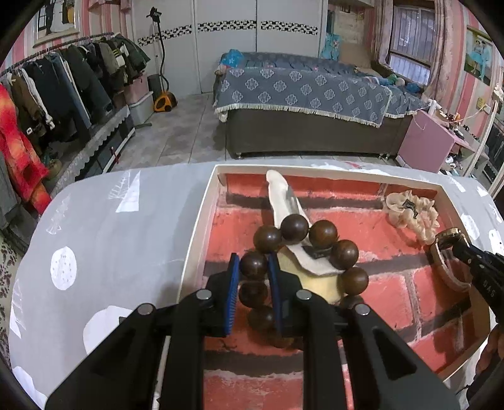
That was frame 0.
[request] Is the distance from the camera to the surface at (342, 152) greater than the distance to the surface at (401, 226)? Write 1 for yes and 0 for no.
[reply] 1
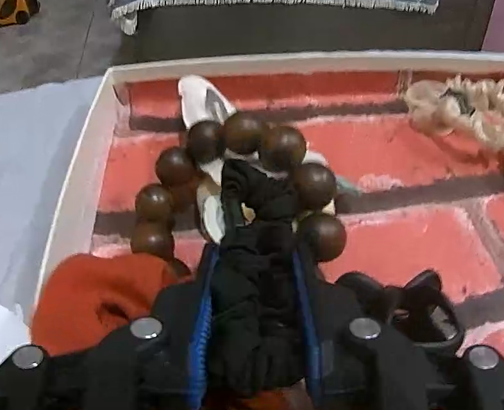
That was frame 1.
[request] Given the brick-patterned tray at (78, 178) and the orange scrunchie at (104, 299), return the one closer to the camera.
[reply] the orange scrunchie
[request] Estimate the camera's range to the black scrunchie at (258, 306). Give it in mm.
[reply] approx. 102 millimeters
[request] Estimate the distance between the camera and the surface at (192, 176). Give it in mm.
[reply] approx. 174 millimeters
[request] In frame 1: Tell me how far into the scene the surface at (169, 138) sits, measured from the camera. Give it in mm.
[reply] approx. 236 millimeters
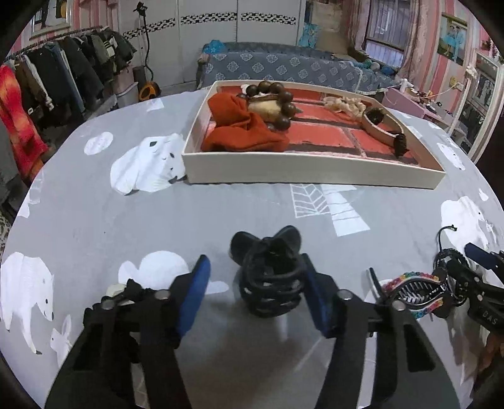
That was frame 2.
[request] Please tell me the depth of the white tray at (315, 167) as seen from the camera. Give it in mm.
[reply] approx. 164 millimeters
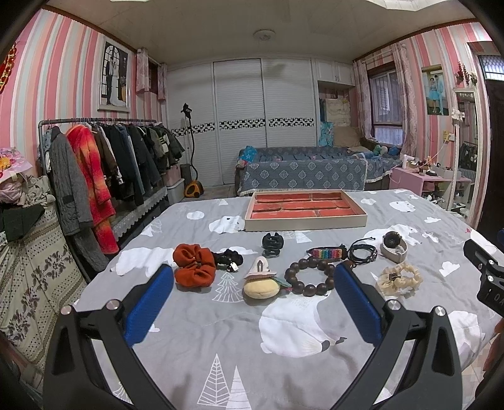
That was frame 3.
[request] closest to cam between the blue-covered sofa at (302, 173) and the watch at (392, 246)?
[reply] the watch
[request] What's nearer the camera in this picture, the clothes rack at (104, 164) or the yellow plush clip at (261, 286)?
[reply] the yellow plush clip
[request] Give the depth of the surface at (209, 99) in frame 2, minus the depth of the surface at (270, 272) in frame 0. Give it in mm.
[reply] 60 millimeters
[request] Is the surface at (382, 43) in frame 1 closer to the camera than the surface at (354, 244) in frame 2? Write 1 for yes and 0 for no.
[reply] 0
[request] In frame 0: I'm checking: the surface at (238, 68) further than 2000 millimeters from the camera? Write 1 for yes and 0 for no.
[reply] 0
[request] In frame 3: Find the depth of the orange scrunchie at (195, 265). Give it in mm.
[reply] approx. 334 millimeters
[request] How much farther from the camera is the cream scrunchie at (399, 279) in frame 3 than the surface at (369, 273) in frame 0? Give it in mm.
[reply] 81 millimeters
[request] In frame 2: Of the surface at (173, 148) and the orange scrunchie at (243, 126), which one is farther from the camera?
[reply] the surface at (173, 148)
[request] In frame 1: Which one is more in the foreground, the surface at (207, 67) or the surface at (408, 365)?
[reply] the surface at (408, 365)
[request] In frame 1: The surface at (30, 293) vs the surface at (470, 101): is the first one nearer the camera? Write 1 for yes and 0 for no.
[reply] 1
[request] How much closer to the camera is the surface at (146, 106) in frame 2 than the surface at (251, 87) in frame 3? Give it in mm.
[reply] 2897 millimeters
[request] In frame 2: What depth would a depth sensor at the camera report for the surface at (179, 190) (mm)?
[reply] approx. 170 millimeters
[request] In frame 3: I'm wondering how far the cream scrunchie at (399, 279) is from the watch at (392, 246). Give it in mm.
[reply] approx. 148 millimeters
